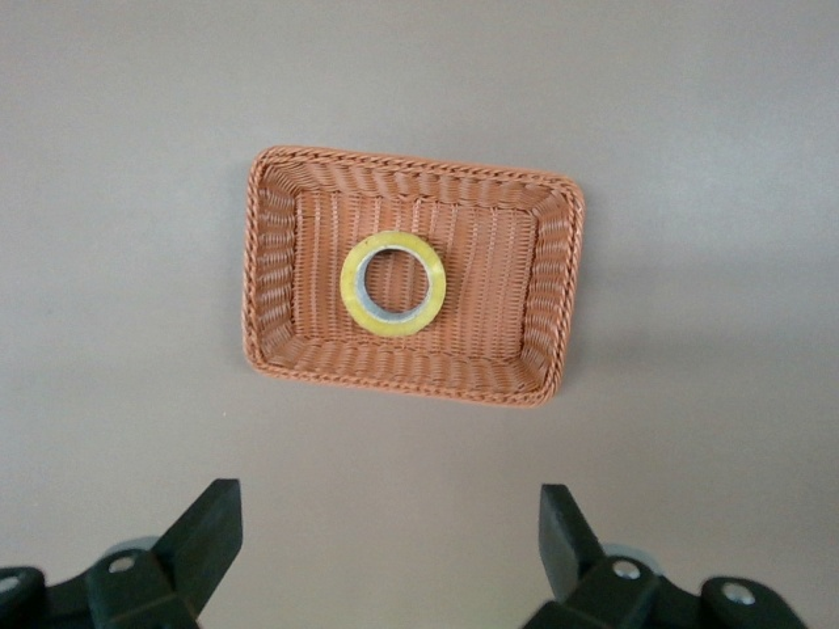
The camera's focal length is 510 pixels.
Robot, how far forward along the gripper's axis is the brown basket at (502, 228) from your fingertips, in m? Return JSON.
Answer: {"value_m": 0.42}
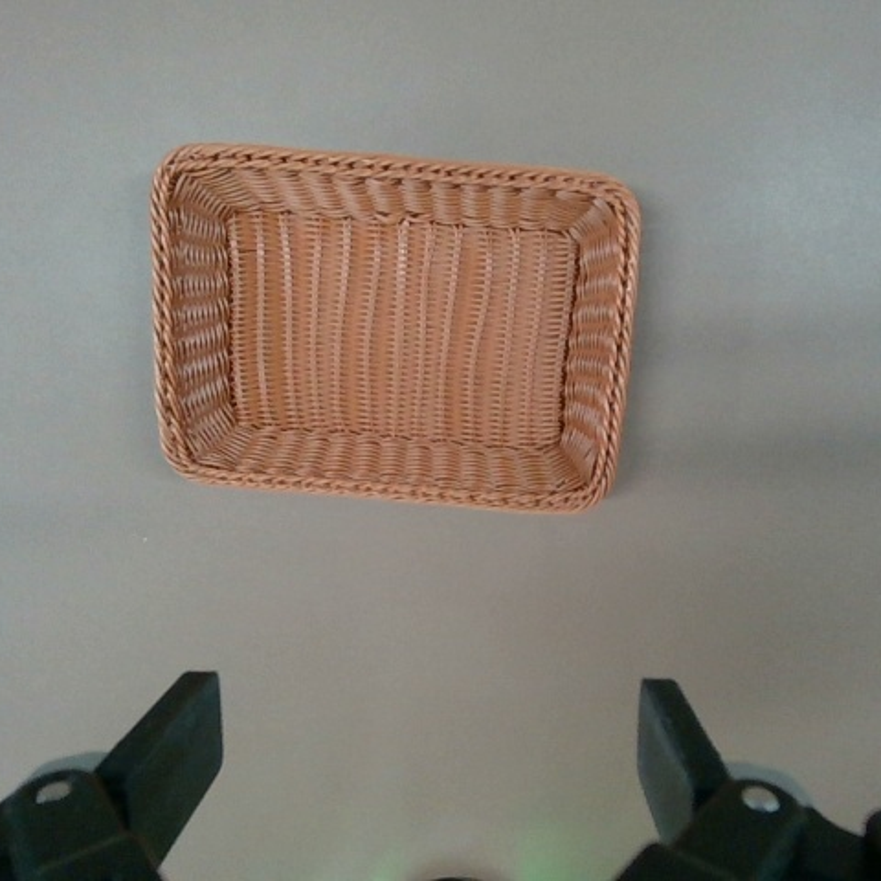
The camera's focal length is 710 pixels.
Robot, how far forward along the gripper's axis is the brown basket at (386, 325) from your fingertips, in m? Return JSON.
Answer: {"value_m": 0.41}
